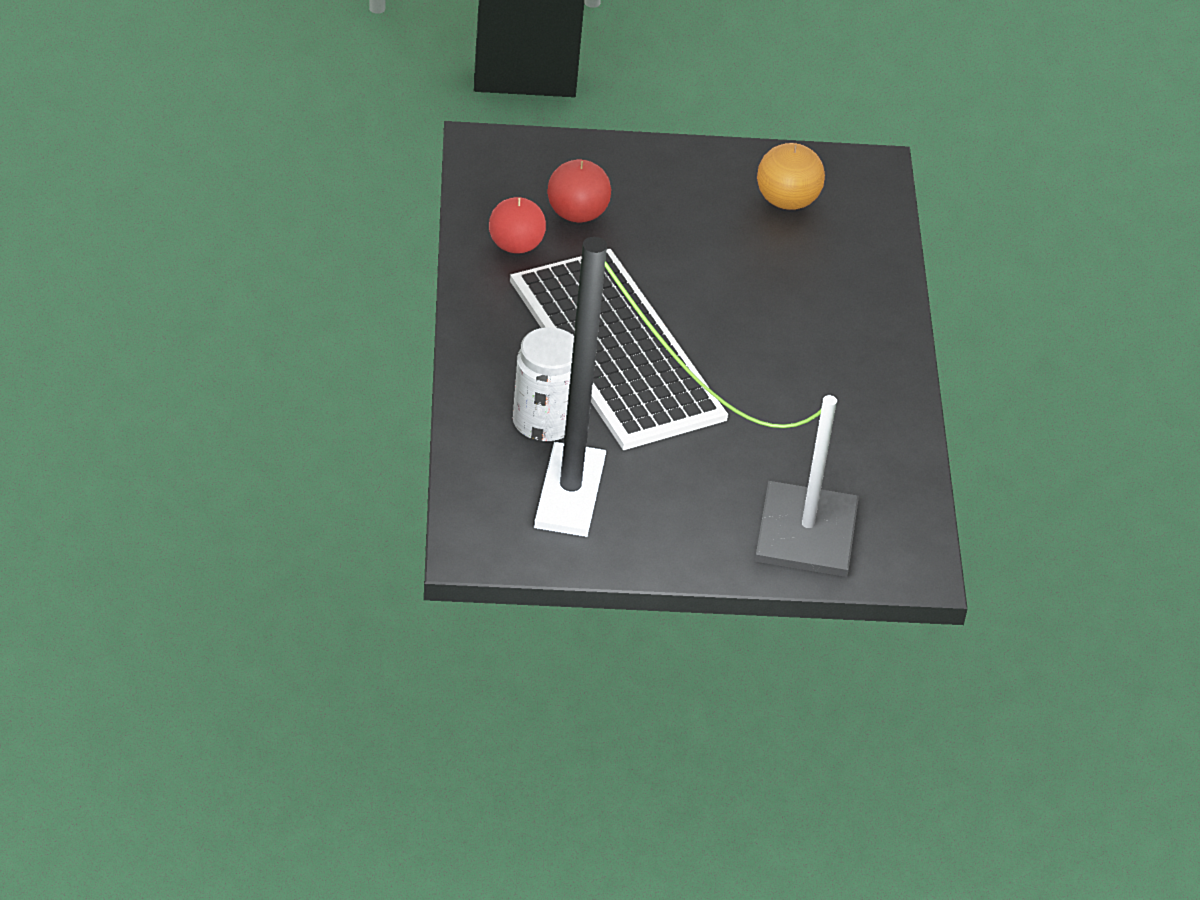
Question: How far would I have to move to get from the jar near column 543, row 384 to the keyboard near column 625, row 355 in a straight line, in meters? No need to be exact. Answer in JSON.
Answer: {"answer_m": 0.2}

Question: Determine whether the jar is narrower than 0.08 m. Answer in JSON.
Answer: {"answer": true}

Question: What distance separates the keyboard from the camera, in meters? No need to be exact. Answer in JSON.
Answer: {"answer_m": 3.6}

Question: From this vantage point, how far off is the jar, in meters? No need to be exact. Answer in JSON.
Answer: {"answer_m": 3.4}

